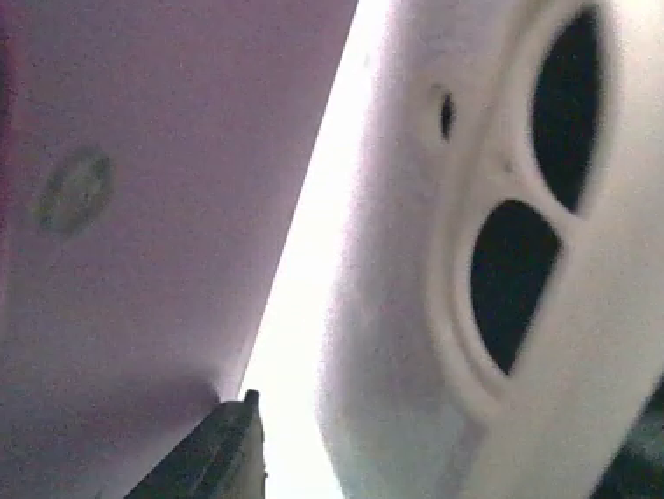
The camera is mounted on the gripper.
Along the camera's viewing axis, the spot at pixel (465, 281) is 89 mm out.
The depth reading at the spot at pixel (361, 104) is 99 mm.
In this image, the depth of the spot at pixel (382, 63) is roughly 93 mm.
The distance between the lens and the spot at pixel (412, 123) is 91 mm.
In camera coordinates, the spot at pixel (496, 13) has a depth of 74 mm.
